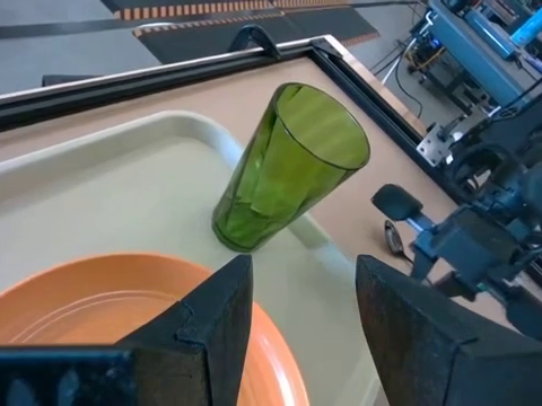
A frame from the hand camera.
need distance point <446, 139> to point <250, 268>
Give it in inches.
31.5 in
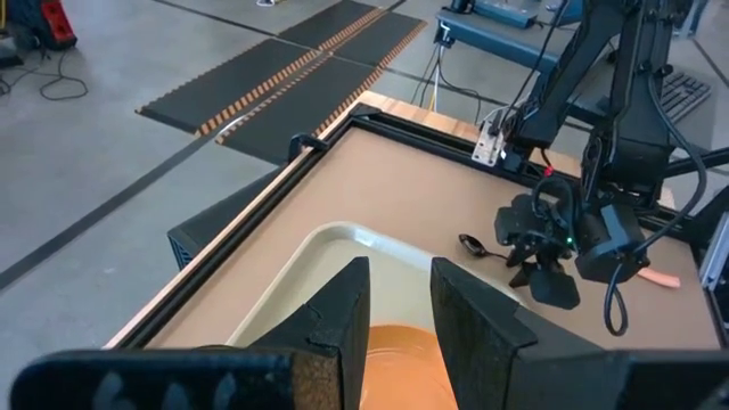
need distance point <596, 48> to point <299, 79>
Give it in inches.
115.8 in
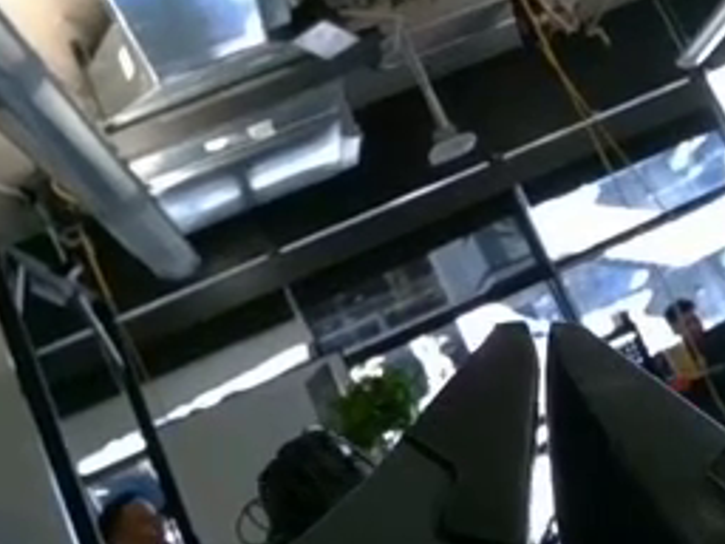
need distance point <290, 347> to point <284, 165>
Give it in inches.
43.5 in
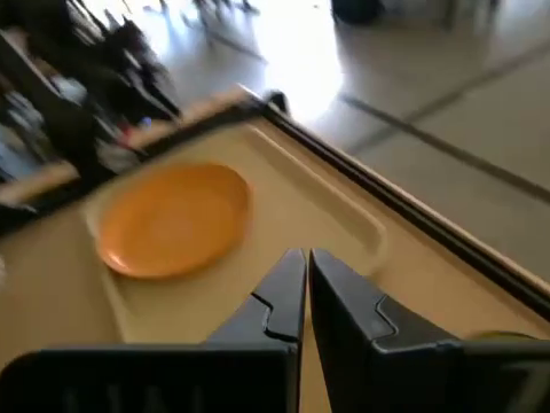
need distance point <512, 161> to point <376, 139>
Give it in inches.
29.4 in
